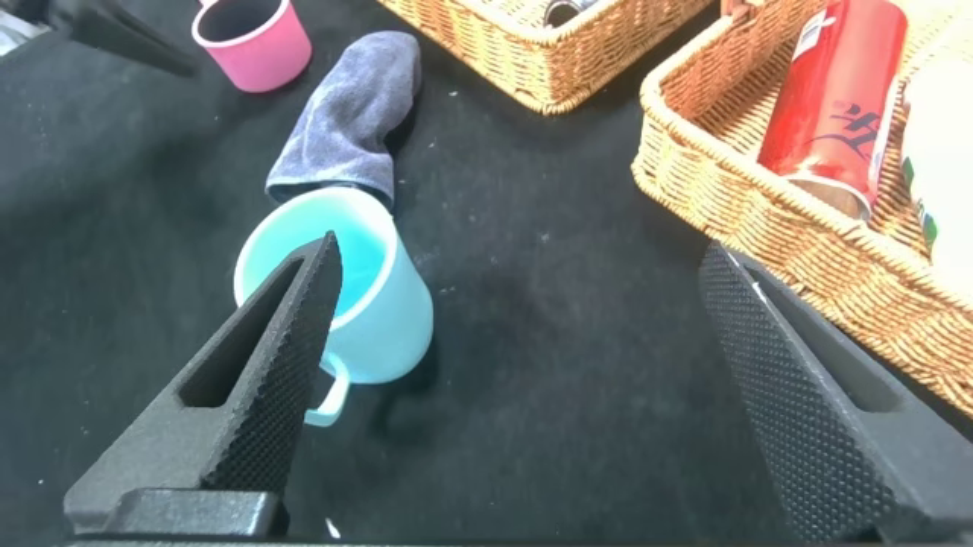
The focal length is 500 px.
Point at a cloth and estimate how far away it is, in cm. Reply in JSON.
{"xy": [359, 105], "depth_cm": 35.3}
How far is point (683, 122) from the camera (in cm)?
25.8
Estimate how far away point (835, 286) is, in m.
0.244
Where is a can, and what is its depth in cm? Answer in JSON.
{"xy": [826, 142], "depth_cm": 24.5}
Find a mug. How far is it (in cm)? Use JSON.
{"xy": [380, 335], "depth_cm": 23.6}
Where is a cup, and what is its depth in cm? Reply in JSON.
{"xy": [251, 35], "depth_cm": 40.3}
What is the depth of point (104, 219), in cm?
40.6
